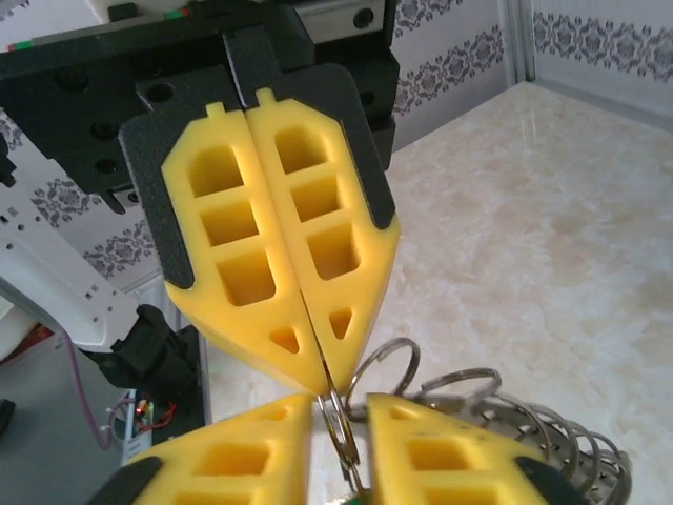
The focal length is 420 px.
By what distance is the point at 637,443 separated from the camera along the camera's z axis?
0.331 meters

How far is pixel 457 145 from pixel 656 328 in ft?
1.412

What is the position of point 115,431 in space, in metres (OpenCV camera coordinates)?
(-0.304, 0.240, 0.561)

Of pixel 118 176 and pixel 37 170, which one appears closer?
pixel 118 176

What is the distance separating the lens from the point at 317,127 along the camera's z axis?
0.297ft

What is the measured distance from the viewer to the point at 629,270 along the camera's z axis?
435 mm

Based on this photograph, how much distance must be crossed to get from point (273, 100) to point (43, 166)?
0.733 meters

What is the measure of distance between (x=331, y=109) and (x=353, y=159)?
0.012 m

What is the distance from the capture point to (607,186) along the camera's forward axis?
20.72 inches

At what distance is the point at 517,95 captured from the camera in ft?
2.480

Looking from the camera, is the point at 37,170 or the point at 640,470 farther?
the point at 37,170

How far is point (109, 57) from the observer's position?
8.9 centimetres

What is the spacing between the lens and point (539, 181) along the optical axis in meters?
0.579

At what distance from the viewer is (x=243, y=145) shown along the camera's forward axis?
0.087 m

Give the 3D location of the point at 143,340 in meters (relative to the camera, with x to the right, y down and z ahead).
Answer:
(-0.227, 0.098, 0.483)

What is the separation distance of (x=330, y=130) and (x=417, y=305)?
1.449 feet

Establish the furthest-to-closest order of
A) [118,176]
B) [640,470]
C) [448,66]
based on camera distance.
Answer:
1. [448,66]
2. [640,470]
3. [118,176]
